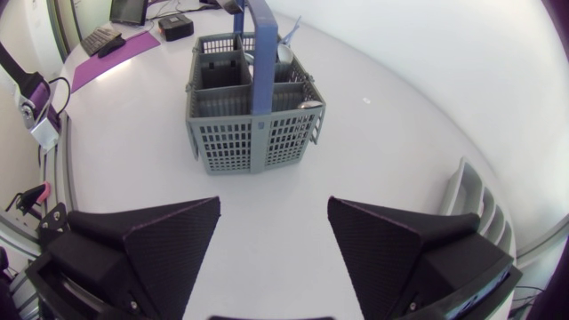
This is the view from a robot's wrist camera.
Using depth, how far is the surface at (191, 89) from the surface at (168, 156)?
Close to 13.2 centimeters.
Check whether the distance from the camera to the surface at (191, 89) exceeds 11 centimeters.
yes
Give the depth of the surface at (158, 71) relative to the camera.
Close to 42.5 centimeters.
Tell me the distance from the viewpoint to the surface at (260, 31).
About 13.2 centimeters.
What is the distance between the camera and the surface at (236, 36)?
Roughly 31.9 centimeters from the viewpoint.
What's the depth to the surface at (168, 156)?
It's 28.7 centimeters away.
